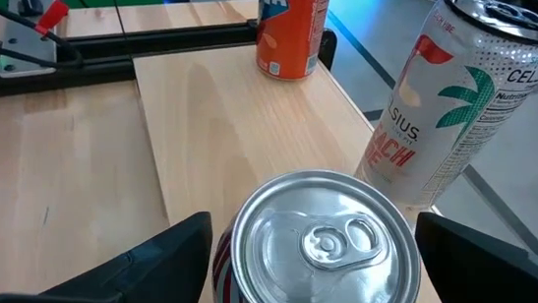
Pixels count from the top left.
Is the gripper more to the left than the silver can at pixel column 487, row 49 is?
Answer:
yes
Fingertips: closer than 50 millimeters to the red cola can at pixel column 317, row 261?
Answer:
yes
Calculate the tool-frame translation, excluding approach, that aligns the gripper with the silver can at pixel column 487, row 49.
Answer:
0.066 meters to the right, then 0.058 meters up
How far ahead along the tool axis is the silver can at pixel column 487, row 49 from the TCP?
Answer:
0.038 meters
